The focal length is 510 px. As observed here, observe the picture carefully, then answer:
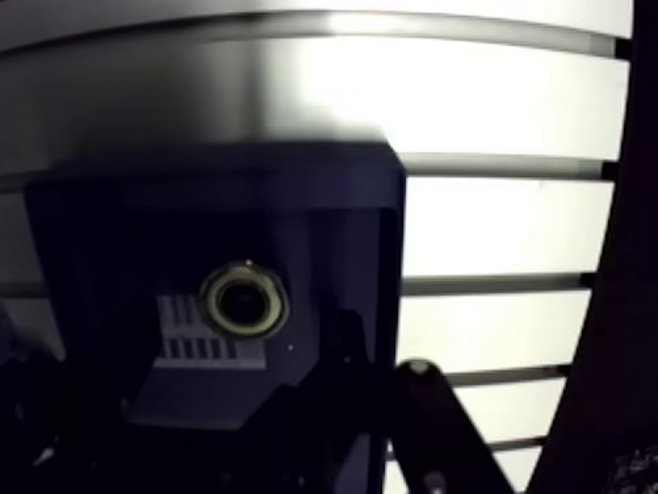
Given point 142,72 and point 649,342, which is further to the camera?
point 649,342

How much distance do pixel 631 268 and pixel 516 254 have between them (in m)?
1.380

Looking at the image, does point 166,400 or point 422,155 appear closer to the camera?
point 422,155

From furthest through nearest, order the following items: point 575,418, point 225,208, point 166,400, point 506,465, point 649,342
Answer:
point 575,418 > point 649,342 > point 506,465 > point 166,400 > point 225,208

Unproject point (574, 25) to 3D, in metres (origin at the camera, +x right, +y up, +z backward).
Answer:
(0.089, 0.081, -0.155)

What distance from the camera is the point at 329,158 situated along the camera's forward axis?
0.504 ft

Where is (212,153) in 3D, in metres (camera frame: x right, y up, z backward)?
(-0.039, 0.032, -0.164)

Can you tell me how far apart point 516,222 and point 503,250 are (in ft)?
0.041

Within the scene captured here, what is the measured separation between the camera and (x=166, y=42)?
15.9 cm

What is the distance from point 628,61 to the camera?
161 millimetres

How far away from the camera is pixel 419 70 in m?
0.163

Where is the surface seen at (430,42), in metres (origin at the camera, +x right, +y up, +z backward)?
(0.034, 0.070, -0.159)

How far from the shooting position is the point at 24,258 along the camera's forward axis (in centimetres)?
18.8

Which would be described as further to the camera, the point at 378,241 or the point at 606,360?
the point at 606,360

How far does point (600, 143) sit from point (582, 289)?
0.217 ft

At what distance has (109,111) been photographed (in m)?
0.165

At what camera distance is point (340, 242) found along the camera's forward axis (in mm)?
182

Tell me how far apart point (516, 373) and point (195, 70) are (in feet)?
0.634

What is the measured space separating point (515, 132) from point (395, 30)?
56 mm

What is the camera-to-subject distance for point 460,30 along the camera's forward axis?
16.4 centimetres

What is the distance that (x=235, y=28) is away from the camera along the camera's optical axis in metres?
0.162

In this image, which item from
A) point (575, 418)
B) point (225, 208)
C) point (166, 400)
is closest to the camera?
point (225, 208)

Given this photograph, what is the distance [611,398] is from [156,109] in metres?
1.805
